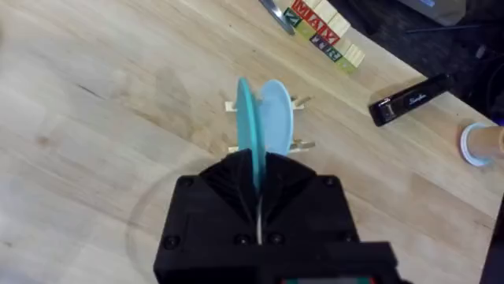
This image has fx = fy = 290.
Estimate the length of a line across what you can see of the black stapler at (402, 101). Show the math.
Actual size: about 16.3 cm
Opposite edges: (372, 117), (450, 78)
Size in pixels = sqrt((450 - 372)^2 + (117 - 78)^2) = 87 px
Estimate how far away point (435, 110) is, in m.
0.548
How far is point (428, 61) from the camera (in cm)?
167.8
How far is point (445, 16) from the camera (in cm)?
162.8
